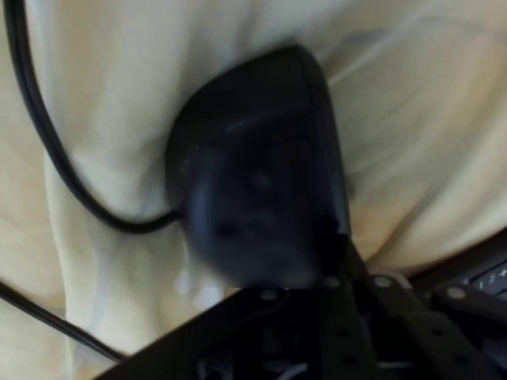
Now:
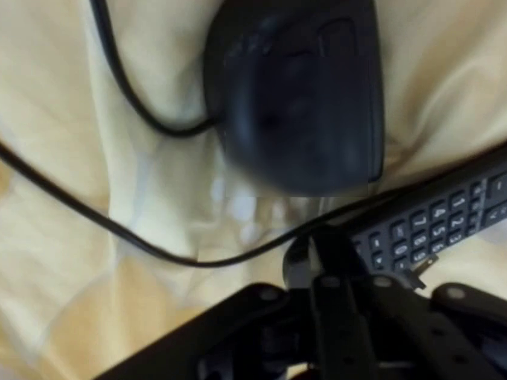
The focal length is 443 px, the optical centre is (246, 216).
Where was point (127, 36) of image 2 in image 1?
[87, 145]
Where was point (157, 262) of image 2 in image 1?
hidden
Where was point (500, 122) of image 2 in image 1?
[479, 220]
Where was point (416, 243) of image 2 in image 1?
hidden
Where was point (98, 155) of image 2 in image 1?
[56, 258]
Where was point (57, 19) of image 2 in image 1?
[12, 125]
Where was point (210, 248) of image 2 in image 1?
hidden
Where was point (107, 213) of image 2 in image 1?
[63, 315]
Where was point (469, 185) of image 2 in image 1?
hidden
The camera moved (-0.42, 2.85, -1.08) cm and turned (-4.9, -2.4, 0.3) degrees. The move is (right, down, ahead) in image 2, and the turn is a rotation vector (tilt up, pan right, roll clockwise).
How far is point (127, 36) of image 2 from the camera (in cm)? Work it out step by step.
Match in image 1: (87, 145)
Lens distortion: small
Without the rotation = (87, 145) rotated by (4.9, 2.4, -0.3) degrees = (105, 108)
Parallax in y = 108 - 36 = 72 px
Pixels from centre = 108 - 216 = -108 px
Depth = (focal length * move down - pixels from centre * move ahead) / parallax = (443 * 2.85 - (-108) * (-1.08)) / 72 = (1262.55 - 116.64) / 72 = 1145.91 / 72 = 15.9 cm
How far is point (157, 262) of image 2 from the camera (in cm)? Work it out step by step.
Match in image 1: hidden, so can't triangulate
Estimated depth ~ 22.3 cm
